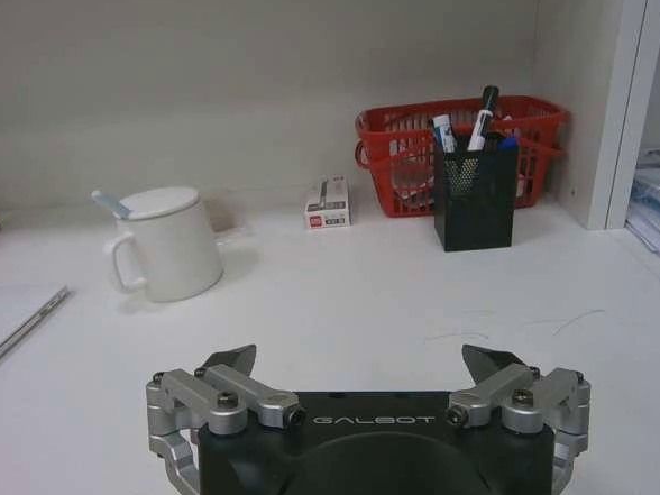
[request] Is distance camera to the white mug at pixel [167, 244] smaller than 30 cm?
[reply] No.
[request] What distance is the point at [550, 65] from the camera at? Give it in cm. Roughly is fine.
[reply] Roughly 57 cm.
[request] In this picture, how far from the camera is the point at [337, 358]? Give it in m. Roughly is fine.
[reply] Roughly 0.35 m.
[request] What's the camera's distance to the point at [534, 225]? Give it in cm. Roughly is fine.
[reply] Roughly 52 cm.
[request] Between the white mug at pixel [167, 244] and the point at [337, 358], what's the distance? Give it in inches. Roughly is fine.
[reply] Roughly 8 in.
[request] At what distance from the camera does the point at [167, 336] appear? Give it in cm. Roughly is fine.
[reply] Roughly 40 cm.
